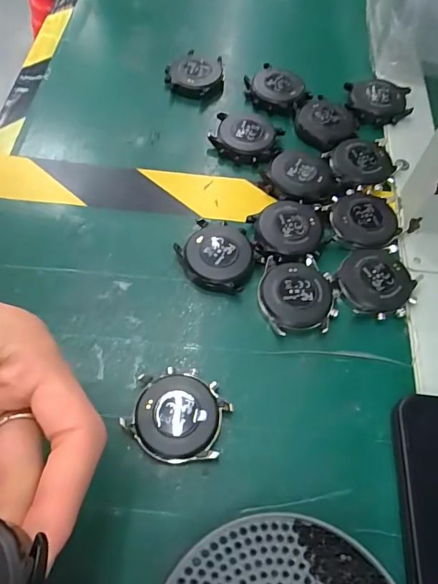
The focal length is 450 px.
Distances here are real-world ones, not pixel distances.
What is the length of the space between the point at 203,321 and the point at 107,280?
0.219ft

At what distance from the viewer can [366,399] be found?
0.822 feet

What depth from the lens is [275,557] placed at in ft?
0.678

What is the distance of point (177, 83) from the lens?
0.369 meters

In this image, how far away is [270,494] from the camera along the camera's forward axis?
226 mm

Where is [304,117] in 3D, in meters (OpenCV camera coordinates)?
(0.067, -0.136, 0.352)

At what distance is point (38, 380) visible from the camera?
15.5 cm

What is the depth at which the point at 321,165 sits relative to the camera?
325 millimetres

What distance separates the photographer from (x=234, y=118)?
1.134 feet

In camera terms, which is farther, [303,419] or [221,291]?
[221,291]

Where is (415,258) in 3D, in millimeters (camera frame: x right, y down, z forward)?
(130, -23, 299)

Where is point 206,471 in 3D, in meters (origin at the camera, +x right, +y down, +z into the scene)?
(-0.006, 0.092, 0.230)

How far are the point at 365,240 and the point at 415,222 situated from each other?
0.036 m

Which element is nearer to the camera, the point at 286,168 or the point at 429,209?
the point at 429,209

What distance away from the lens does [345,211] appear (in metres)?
0.301

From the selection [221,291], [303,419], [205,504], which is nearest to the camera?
[205,504]

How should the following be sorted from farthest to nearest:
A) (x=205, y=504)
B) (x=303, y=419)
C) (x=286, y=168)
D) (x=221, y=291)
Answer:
(x=286, y=168), (x=221, y=291), (x=303, y=419), (x=205, y=504)

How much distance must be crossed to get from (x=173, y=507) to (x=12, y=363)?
115 millimetres

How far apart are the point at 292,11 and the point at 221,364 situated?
0.478m

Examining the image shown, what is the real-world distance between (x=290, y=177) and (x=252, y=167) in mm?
32

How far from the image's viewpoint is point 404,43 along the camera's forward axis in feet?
1.208

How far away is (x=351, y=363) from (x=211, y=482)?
0.103 metres

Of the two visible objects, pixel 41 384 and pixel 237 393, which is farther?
pixel 237 393
